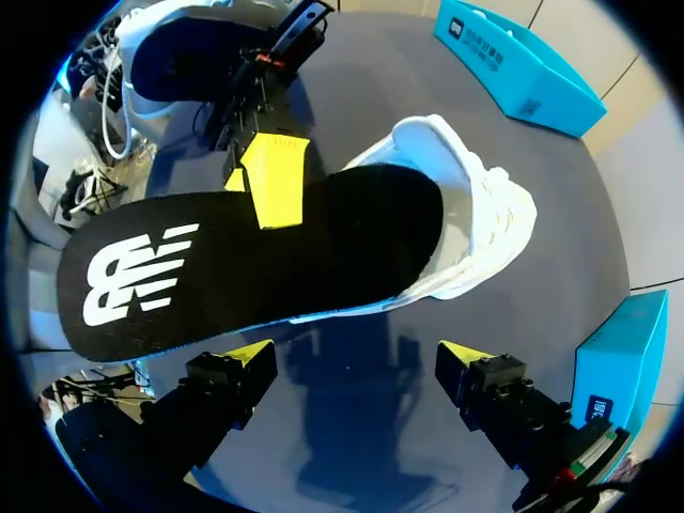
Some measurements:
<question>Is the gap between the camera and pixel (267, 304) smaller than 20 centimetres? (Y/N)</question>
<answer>Y</answer>
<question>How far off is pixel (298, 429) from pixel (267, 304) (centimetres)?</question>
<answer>I'd say 19.8 centimetres.</answer>
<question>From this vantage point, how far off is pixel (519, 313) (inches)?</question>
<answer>Roughly 8.4 inches.</answer>
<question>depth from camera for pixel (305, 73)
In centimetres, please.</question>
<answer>I'd estimate 28.1 centimetres.</answer>
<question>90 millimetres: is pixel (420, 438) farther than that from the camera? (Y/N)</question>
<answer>Y</answer>
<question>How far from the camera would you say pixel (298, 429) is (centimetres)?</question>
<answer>The depth is 19.1 centimetres.</answer>
